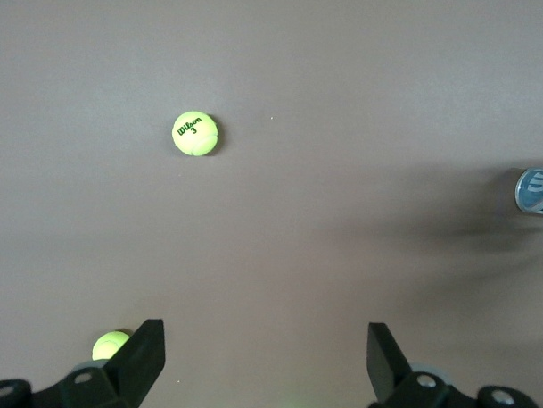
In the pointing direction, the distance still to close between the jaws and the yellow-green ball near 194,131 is 0.37 metres.
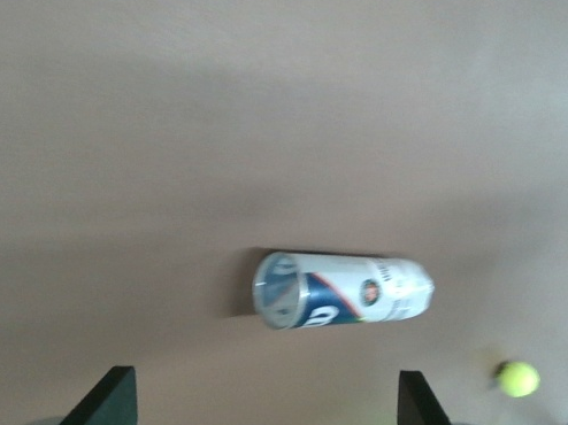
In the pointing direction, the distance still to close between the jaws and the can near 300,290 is 0.25 metres.
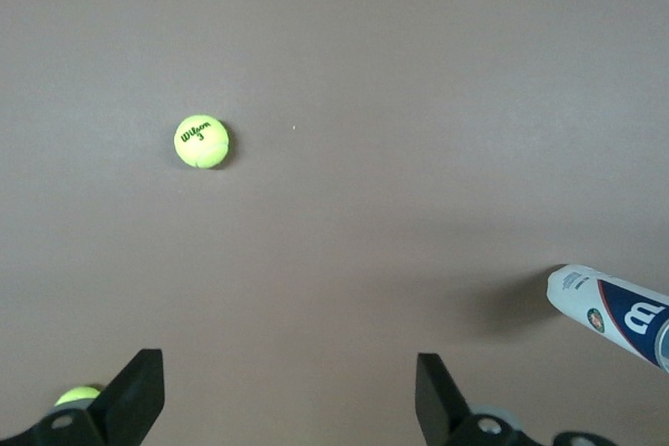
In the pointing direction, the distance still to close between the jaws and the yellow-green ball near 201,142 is 0.39 metres.
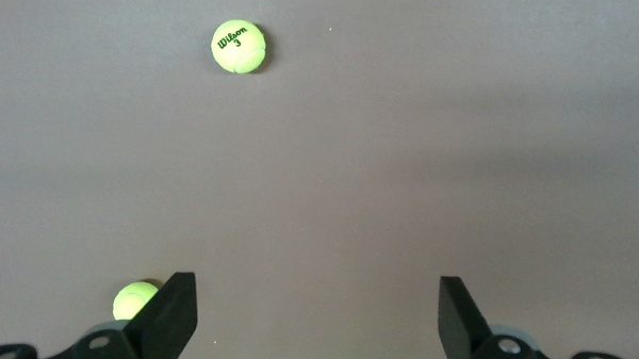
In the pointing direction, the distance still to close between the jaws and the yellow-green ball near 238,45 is 0.37 metres.
